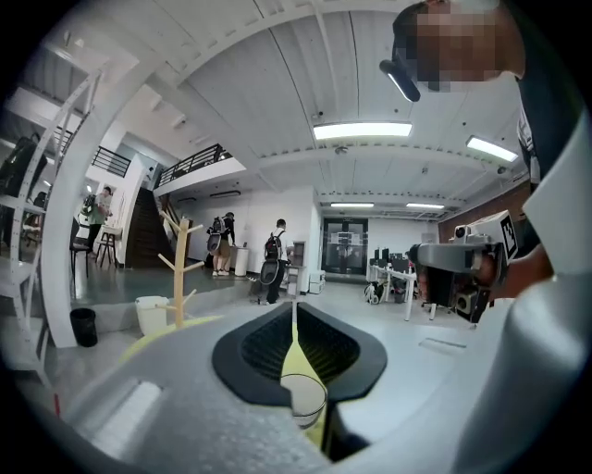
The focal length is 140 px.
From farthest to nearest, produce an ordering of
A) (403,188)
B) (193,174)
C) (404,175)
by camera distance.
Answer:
(193,174) → (403,188) → (404,175)

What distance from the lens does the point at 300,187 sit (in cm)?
388.5

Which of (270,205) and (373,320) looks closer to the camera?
(373,320)

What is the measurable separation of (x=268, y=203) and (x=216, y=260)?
217.1 centimetres

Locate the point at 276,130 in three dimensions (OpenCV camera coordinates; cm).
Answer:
(-33.1, -178.2, 202.6)

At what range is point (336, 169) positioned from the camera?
3.06m

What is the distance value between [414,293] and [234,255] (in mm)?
5417

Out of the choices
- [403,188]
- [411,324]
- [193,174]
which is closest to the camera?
[411,324]

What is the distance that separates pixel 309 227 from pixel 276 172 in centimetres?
165.8

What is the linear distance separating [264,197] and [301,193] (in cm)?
117.5

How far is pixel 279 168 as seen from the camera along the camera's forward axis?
3.21 metres

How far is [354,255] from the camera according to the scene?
5494mm

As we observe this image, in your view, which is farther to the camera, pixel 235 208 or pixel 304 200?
pixel 235 208

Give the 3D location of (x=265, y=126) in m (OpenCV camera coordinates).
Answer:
(-0.508, -1.806, 1.943)

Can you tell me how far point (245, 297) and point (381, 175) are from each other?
13.822 feet

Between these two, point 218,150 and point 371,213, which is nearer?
point 218,150

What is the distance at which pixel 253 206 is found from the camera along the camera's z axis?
4.21m

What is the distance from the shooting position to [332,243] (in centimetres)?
584.0

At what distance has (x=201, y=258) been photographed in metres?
4.53

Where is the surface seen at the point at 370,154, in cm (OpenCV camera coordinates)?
(132.9, -144.1, 210.3)

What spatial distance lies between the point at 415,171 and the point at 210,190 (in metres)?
6.16

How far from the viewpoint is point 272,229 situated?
3879mm

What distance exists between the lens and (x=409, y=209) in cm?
424.4
